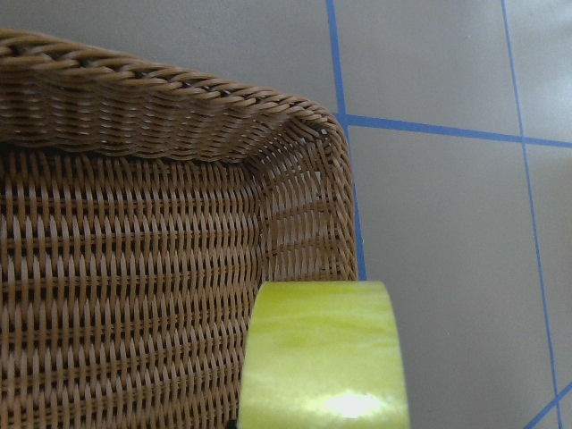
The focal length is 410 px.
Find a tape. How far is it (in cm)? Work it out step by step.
Position in the image: (323, 366)
Edges: (246, 355), (399, 355)
Apparent size = 399 - 246 = 153 px
True size ≈ 5.5 cm
Depth = focal length × true size / apparent size = 410 × 5.5 / 153 = 14.7 cm
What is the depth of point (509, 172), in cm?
59.0
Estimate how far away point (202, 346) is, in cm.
26.0
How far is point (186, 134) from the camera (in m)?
0.239
